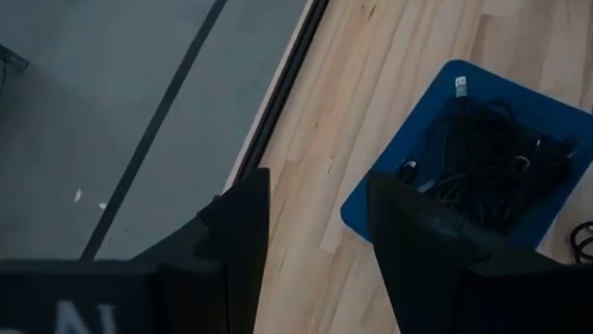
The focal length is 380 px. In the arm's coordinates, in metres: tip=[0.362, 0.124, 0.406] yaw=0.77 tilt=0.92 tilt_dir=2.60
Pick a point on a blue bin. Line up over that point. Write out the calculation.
Blue bin: at (556, 120)
Where the gripper would land: (414, 310)
Offset right in the image ≈ 0.193 m
Offset up in the image ≈ 0.189 m
Image right, in the arm's axes = (cos(yaw), sin(yaw)) = (cos(0.77), sin(0.77)) = (0.718, 0.696)
Image up, in the arm's axes = (-sin(yaw), cos(yaw)) = (-0.696, 0.718)
Move = offset right * image right + offset up * image up = 0.193 * (0.718, 0.696) + 0.189 * (-0.696, 0.718) = (0.007, 0.270) m
Target = tip + move = (0.362, 0.124) + (0.007, 0.270) = (0.369, 0.394) m
Distance to move = sqrt(0.007^2 + 0.270^2) = 0.270 m
Lined up already (within 0.02 m)? 0.270 >= 0.02, so no
